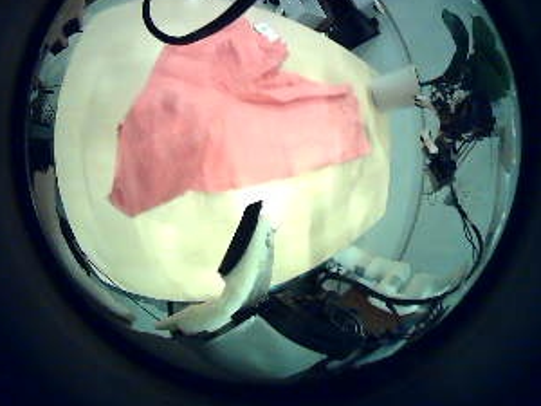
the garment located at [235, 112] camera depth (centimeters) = 17.5
